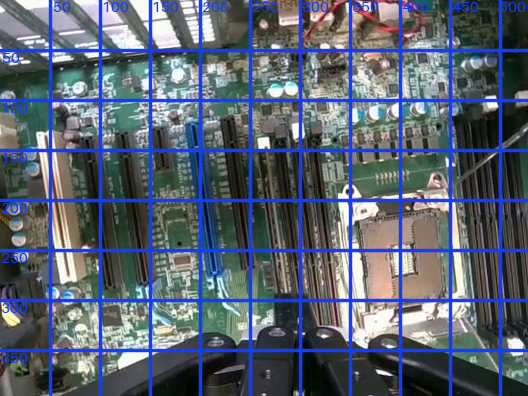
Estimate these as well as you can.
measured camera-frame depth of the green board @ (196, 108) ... 22.7 centimetres
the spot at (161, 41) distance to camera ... 20.9 centimetres
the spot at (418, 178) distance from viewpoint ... 23.6 centimetres
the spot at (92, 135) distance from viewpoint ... 21.5 centimetres
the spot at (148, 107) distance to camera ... 22.5 centimetres
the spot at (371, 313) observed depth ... 23.5 centimetres
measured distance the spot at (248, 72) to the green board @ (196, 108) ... 3.8 centimetres
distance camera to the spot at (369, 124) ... 23.3 centimetres
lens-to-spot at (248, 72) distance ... 22.8 centimetres
